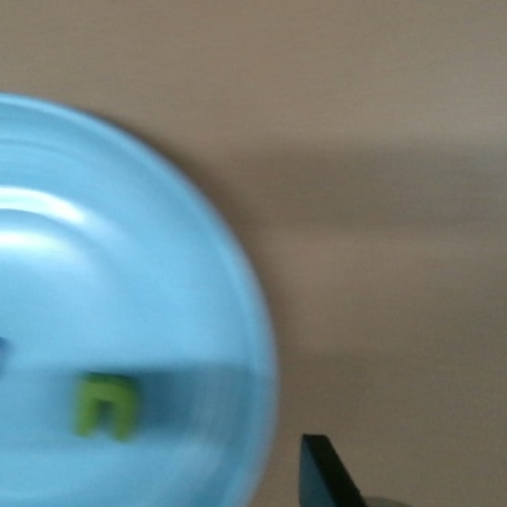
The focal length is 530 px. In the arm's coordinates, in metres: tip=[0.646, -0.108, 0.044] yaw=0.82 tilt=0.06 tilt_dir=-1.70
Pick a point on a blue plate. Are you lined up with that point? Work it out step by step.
Blue plate: at (10, 203)
Going straight down, the gripper lands at: (156, 409)
Gap right in the image ≈ -0.052 m
Gap up in the image ≈ 0.081 m
Image right, in the arm's axes = (cos(yaw), sin(yaw)) = (cos(0.82), sin(0.82)) = (0.682, 0.731)
Image up, in the arm's axes = (-sin(yaw), cos(yaw)) = (-0.731, 0.682)
Move = gap right × image right + gap up × image up = -0.052 × (0.682, 0.731) + 0.081 × (-0.731, 0.682) = (-0.095, 0.017) m
Target = tip + move = (0.646, -0.108) + (-0.095, 0.017) = (0.551, -0.091) m
Distance to move = √((-0.095)² + 0.017²) = 0.097 m
Lined up (within 0.02 m)? 0.097 ≥ 0.02, so no
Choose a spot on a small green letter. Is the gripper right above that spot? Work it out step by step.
Small green letter: at (106, 403)
Going straight down, the gripper lands at: (156, 409)
Gap right in the image ≈ -0.019 m
Gap up in the image ≈ 0.003 m
Image right, in the arm's axes = (cos(yaw), sin(yaw)) = (cos(0.82), sin(0.82)) = (0.682, 0.731)
Image up, in the arm's axes = (-sin(yaw), cos(yaw)) = (-0.731, 0.682)
Move = gap right × image right + gap up × image up = -0.019 × (0.682, 0.731) + 0.003 × (-0.731, 0.682) = (-0.015, -0.012) m
Target = tip + move = (0.646, -0.108) + (-0.015, -0.012) = (0.631, -0.120) m
Distance to move = √((-0.015)² + (-0.012)²) = 0.019 m
Lined up (within 0.02 m)? 0.019 < 0.02, so yes
